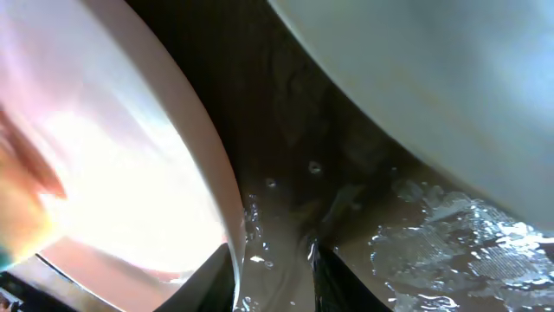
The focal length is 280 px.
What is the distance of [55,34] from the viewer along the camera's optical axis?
8.9 centimetres

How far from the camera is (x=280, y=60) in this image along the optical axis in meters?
0.07

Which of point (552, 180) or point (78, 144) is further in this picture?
point (78, 144)

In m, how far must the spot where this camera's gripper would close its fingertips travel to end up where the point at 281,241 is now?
0.007

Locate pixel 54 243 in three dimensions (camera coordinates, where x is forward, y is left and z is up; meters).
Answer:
(0.173, 0.137, -0.055)

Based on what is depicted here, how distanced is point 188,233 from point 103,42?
80 mm

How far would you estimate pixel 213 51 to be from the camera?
0.07m

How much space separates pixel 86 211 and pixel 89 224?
12 millimetres

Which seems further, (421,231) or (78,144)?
(78,144)

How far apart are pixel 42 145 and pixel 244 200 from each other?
106 mm

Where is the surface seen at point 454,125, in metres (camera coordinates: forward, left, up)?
(0.059, -0.038, 0.006)

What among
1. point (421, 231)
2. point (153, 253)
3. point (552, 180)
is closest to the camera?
point (552, 180)

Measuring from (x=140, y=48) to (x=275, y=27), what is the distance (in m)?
0.04

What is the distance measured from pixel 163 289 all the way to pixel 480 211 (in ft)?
0.53

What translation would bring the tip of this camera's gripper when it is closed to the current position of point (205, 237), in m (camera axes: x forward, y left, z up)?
(0.024, 0.029, 0.000)

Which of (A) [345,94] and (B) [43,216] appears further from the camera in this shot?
(B) [43,216]

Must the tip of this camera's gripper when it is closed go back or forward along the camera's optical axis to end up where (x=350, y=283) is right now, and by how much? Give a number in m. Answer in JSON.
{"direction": "back", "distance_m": 0.029}

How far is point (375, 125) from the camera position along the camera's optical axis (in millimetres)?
66

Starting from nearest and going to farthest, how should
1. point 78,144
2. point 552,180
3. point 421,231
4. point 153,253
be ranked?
point 552,180 → point 421,231 → point 78,144 → point 153,253

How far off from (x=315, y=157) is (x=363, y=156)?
13 millimetres

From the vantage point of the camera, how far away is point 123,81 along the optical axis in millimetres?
89

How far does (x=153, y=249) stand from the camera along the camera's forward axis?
0.477ft

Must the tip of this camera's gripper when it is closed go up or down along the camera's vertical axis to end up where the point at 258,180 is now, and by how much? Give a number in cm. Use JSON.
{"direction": "up", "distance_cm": 2.7}

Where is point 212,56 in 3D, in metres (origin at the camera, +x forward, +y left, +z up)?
(0.076, 0.017, 0.027)

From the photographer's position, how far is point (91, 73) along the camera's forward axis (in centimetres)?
9.3

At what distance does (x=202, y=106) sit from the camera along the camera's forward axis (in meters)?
0.09

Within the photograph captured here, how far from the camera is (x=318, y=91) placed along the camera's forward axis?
6.8 centimetres
